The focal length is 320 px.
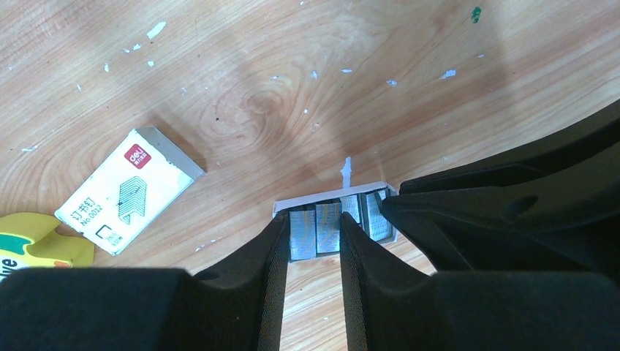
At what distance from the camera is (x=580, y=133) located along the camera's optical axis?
0.276ft

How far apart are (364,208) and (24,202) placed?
0.532ft

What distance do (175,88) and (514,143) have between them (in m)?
0.163

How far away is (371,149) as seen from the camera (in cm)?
15.2

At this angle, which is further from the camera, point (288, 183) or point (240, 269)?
point (288, 183)

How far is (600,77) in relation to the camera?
148 mm

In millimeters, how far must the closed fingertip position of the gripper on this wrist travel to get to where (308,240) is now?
18

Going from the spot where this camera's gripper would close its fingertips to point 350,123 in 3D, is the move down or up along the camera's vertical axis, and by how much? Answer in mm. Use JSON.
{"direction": "up", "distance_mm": 44}

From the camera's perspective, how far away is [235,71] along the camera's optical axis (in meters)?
0.134

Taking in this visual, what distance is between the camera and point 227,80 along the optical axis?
135mm

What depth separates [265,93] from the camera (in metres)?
0.138

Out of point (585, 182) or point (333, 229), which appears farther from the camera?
point (333, 229)

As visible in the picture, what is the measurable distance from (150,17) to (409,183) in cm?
12.9

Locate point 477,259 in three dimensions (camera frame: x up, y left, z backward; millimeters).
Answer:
(-26, -53, -102)

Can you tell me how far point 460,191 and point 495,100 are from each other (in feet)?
0.233

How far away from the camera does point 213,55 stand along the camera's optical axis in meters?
0.131

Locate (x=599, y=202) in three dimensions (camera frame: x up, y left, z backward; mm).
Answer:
(-4, -49, -54)

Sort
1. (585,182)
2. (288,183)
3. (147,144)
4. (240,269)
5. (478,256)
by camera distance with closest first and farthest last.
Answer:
(585,182), (240,269), (478,256), (147,144), (288,183)

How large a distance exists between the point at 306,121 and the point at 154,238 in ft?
0.322

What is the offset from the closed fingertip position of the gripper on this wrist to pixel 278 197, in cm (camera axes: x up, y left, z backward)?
(0.9, 1.8, -0.9)

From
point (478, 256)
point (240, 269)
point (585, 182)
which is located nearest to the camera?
point (585, 182)

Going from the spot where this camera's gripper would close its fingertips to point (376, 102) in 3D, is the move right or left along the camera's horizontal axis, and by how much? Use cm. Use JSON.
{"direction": "right", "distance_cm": 2.8}

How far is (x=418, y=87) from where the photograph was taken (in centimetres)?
14.3

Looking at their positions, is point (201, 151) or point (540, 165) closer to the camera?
point (540, 165)

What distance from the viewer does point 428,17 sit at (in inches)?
5.20

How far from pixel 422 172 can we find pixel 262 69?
0.091 m

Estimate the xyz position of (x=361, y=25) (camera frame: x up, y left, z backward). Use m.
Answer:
(0.064, -0.019, -0.131)
